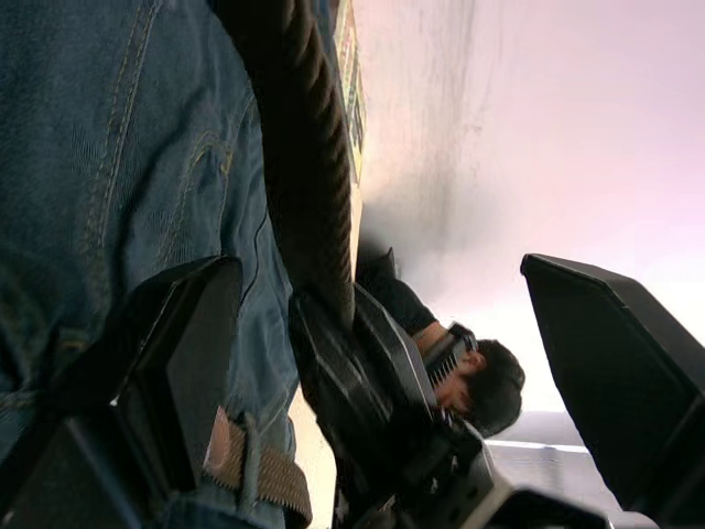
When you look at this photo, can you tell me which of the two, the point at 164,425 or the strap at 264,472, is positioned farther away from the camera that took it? The strap at 264,472.
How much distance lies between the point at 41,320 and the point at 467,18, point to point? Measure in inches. 25.0 in.
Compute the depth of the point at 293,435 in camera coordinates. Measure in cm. 37.7 cm.
